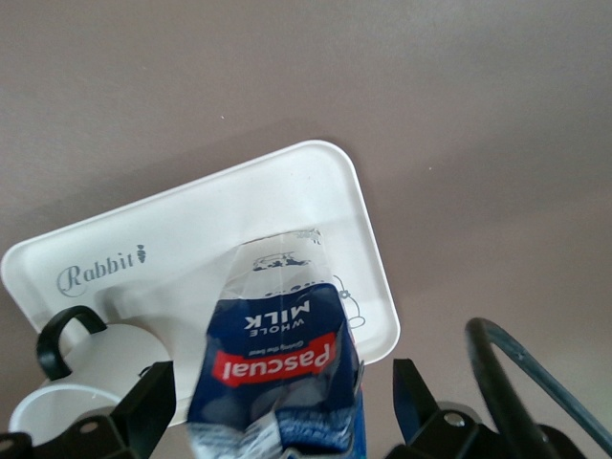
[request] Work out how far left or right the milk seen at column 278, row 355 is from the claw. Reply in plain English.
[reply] Laterally, the milk seen at column 278, row 355 lies away from the gripper tips by 0.2cm left.
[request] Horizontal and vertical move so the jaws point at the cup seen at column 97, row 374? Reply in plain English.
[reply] The end effector points straight at the cup seen at column 97, row 374 after shifting 14.2cm left and 5.6cm down.
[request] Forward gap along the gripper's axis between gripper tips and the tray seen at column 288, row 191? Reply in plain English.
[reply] The remaining forward travel before the fingers are even with the tray seen at column 288, row 191 is 14.6cm.
